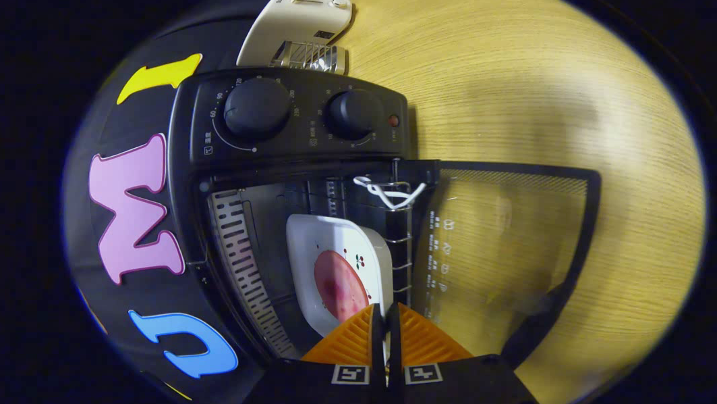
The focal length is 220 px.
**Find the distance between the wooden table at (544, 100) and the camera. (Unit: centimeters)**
The depth is 9.7 centimeters.

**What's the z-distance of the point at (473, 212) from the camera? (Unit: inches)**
6.1 inches.

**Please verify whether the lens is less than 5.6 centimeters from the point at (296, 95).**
nope

